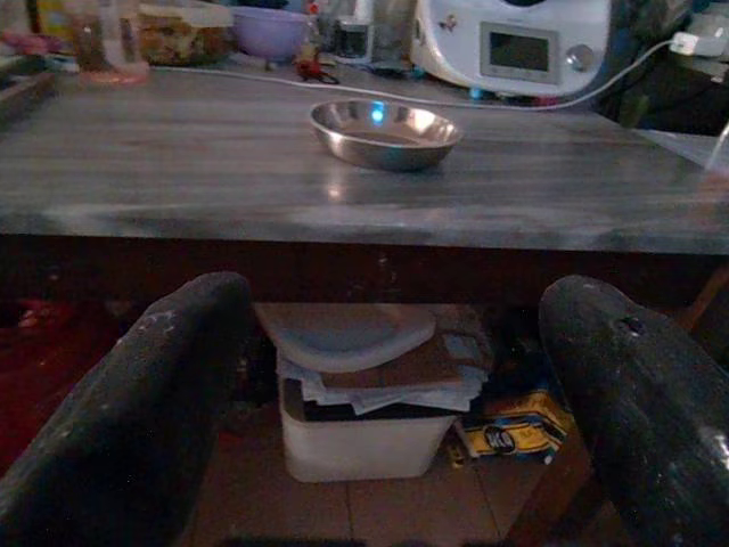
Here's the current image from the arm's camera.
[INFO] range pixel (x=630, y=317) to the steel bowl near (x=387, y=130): 40.2 cm
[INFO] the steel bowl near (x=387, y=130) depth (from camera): 45.1 cm
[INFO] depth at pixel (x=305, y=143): 41.2 cm
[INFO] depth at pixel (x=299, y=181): 34.7 cm
